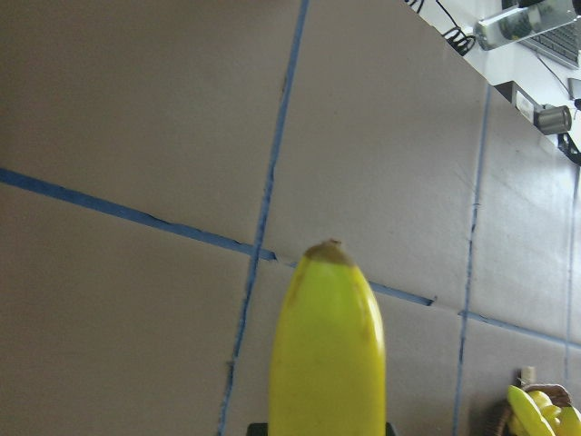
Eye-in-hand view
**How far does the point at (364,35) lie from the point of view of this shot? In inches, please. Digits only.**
21.1

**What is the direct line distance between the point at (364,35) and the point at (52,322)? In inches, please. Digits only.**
18.4

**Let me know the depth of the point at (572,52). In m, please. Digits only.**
1.244

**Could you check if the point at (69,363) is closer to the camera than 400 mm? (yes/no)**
Yes

